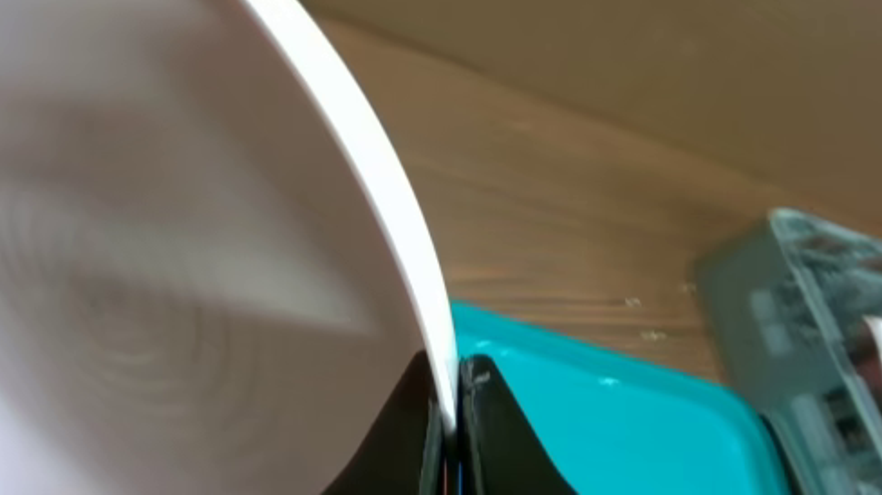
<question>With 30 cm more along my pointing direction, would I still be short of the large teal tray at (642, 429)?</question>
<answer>No</answer>
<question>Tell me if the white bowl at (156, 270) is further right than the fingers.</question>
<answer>No</answer>
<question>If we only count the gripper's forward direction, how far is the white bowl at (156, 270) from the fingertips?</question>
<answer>3.3 cm</answer>
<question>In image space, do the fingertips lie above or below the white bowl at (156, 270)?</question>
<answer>Below</answer>
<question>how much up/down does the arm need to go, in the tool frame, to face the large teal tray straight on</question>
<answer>30.8 cm down</answer>
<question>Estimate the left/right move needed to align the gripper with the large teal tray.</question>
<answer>14.8 cm right</answer>
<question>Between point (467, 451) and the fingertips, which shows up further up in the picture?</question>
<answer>The fingertips</answer>
